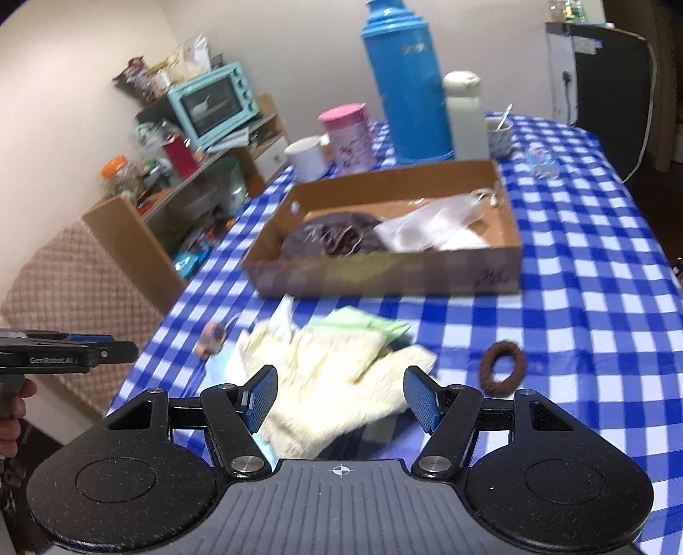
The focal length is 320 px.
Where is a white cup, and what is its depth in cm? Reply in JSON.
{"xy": [307, 156], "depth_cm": 62.7}
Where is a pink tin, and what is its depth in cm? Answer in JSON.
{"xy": [347, 126], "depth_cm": 56.0}
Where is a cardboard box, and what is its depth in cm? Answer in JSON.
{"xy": [387, 193], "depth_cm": 50.0}
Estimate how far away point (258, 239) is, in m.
0.43
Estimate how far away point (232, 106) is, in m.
1.17
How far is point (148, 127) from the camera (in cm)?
96.3
